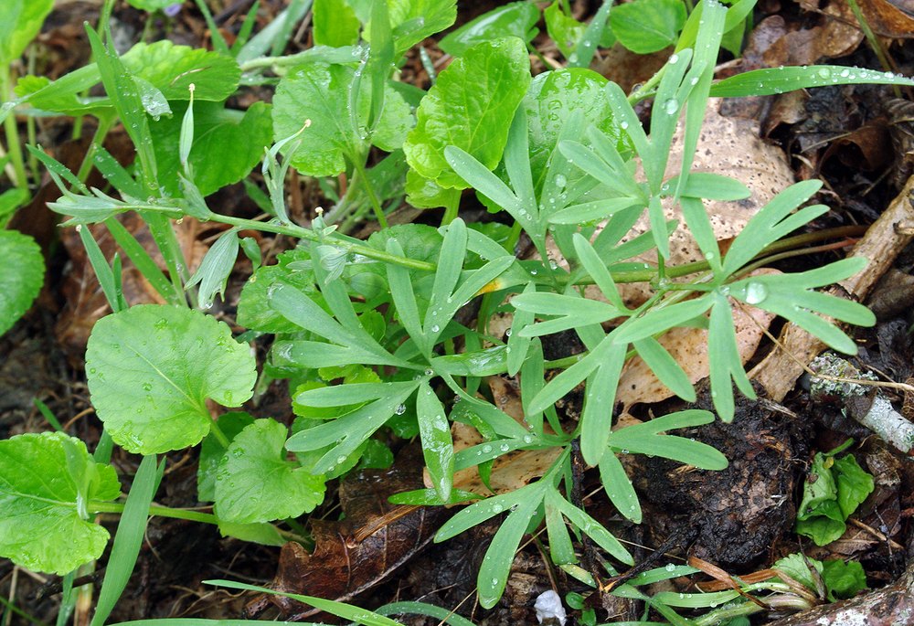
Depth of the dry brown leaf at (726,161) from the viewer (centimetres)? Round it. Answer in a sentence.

The camera sees the dry brown leaf at (726,161) at a depth of 23cm.

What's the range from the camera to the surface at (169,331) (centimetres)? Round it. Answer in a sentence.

The distance between the lens and the surface at (169,331) is 20cm.

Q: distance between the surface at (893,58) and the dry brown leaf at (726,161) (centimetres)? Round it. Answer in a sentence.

The dry brown leaf at (726,161) lies at a distance from the surface at (893,58) of about 4cm.

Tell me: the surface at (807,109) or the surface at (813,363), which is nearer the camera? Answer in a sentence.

For the surface at (807,109) versus the surface at (813,363), closer to the camera is the surface at (813,363).

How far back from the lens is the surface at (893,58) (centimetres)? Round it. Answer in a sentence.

Relative to the camera, the surface at (893,58) sits at a depth of 23cm.

